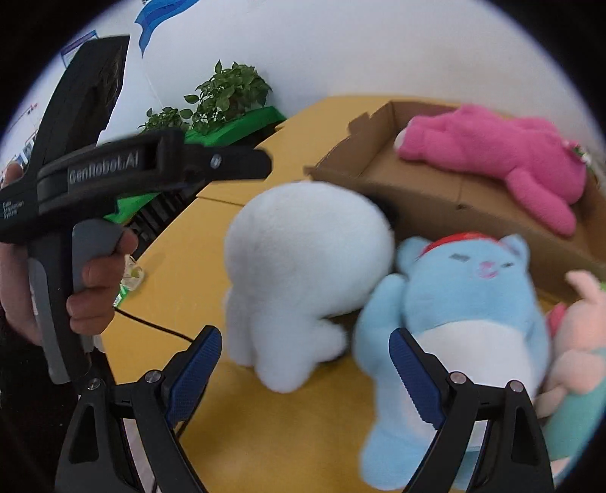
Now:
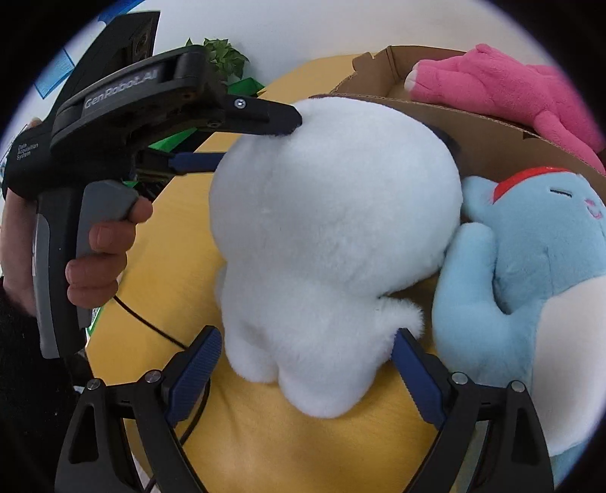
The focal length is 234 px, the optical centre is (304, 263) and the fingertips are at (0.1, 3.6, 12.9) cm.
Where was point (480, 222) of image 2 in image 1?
[401, 274]
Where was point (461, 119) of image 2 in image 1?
[404, 195]
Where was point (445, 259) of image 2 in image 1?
[368, 298]
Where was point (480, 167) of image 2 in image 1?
[424, 229]
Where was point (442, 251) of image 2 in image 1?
[366, 293]
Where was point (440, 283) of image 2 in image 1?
[361, 314]
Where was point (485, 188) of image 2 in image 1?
[417, 247]
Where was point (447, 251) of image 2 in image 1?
[371, 292]
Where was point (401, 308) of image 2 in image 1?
[331, 328]
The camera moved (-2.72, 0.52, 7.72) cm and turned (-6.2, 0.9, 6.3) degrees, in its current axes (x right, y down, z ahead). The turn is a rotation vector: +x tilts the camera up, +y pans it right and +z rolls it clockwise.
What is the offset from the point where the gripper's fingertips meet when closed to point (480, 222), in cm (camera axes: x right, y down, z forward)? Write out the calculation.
In image 1: (401, 274)
Lens distortion: too large to triangulate
Depth by eye ~ 11.6 cm
Right of the camera ~ 11.1 cm
Down from the camera ~ -2.6 cm
From the fingertips = (right, down, depth) - fingertips = (11.1, -2.6, 11.6) - (0.1, 3.6, 12.9) = (11.0, -6.2, -1.3) cm
Would closing now pinch that exact spot? no
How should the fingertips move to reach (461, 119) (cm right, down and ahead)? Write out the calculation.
In image 1: (404, 195)
Lens distortion: too large to triangulate
Depth by eye ~ 11.4 cm
Right of the camera ~ 11.1 cm
Down from the camera ~ -10.2 cm
From the fingertips = (right, down, depth) - fingertips = (11.1, -10.2, 11.4) - (0.1, 3.6, 12.9) = (11.0, -13.8, -1.5) cm
Would closing now pinch that exact spot? no
